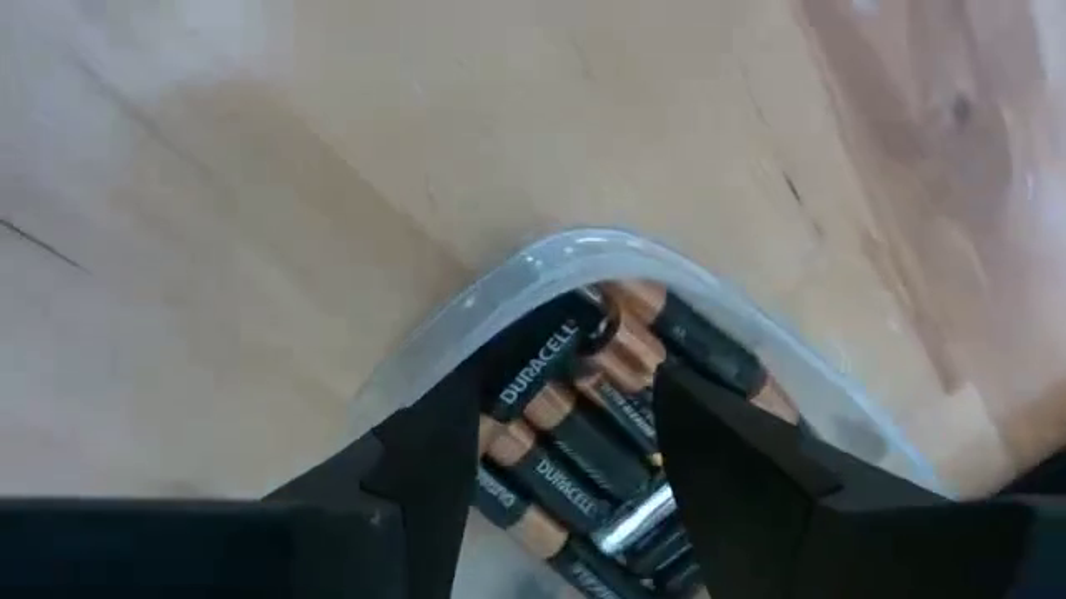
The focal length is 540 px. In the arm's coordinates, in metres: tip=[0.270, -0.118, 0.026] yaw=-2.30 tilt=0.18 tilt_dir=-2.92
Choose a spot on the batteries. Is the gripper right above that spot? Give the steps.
Batteries: at (558, 423)
Where the gripper would land: (566, 349)
Error right in the image ≈ -0.002 m
Error up in the image ≈ -0.018 m
Image right, in the arm's axes = (cos(yaw), sin(yaw)) = (cos(-2.30), sin(-2.30)) = (-0.666, -0.746)
Image up, in the arm's axes = (-sin(yaw), cos(yaw)) = (0.746, -0.666)
Move = error right · image right + error up · image up = -0.002 · (-0.666, -0.746) + (-0.018) · (0.746, -0.666) = (-0.012, 0.013) m
Target = tip + move = (0.270, -0.118) + (-0.012, 0.013) = (0.258, -0.105) m
Length of the move = √((-0.012)² + 0.013²) = 0.018 m
Lined up (within 0.02 m)? 0.018 < 0.02, so yes
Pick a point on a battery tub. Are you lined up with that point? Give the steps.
Battery tub: at (700, 275)
Where the gripper would land: (566, 349)
Error right in the image ≈ 0.037 m
Error up in the image ≈ 0.010 m
Image right, in the arm's axes = (cos(yaw), sin(yaw)) = (cos(-2.30), sin(-2.30)) = (-0.666, -0.746)
Image up, in the arm's axes = (-sin(yaw), cos(yaw)) = (0.746, -0.666)
Move = error right · image right + error up · image up = 0.037 · (-0.666, -0.746) + 0.010 · (0.746, -0.666) = (-0.017, -0.034) m
Target = tip + move = (0.270, -0.118) + (-0.017, -0.034) = (0.253, -0.152) m
Length of the move = √((-0.017)² + (-0.034)²) = 0.038 m
Lined up (within 0.02 m)? 0.038 ≥ 0.02, so no
